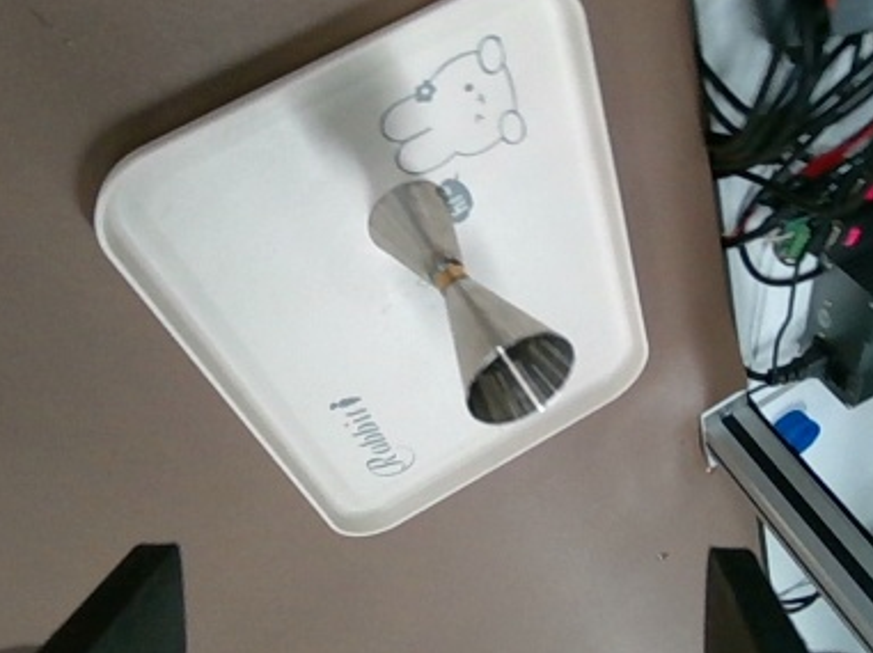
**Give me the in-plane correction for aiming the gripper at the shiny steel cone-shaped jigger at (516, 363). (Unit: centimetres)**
right by 1.6 centimeters, then up by 1.0 centimeters

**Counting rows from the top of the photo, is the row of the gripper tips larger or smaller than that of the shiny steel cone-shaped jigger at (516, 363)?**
larger

